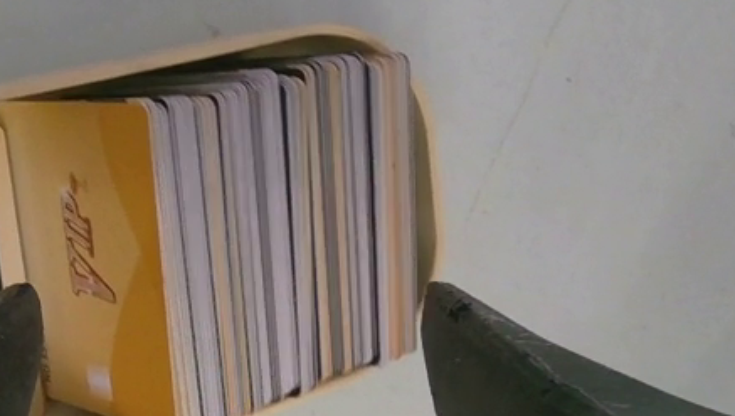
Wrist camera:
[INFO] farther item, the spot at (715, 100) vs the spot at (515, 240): spot at (715, 100)
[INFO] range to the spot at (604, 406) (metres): 0.089
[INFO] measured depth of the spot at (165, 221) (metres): 0.165
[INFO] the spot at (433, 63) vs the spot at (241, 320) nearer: spot at (241, 320)
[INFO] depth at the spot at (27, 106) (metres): 0.172
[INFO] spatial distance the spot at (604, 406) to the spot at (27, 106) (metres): 0.148
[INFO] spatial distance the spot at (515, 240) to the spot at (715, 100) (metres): 0.121
